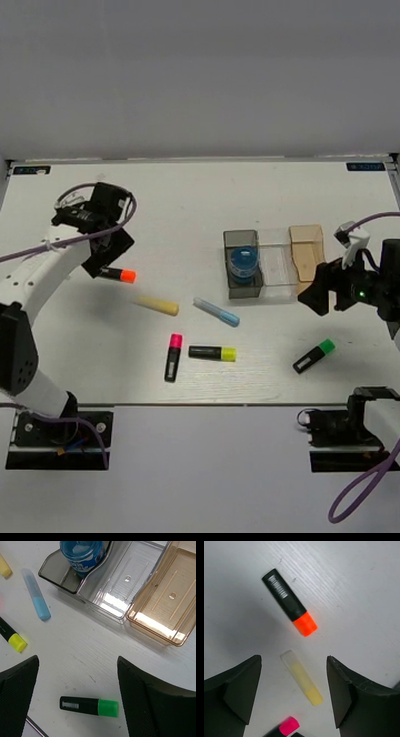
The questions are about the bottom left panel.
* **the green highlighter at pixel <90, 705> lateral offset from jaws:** right 0.6 inches
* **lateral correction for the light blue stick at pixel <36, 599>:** left 3.6 inches
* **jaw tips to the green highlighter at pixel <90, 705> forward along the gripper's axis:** 0.2 inches
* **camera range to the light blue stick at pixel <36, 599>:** 12.5 inches
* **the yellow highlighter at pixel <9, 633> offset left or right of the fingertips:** left 6.0 inches
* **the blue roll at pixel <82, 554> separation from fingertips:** 6.7 inches
